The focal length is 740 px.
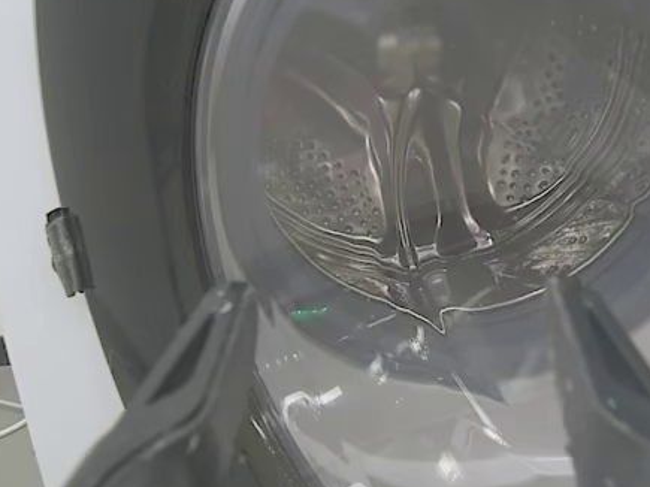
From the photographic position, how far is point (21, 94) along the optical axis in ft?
1.35

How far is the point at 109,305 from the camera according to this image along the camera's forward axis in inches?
16.36

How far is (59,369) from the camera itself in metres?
0.48

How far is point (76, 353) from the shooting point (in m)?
0.47
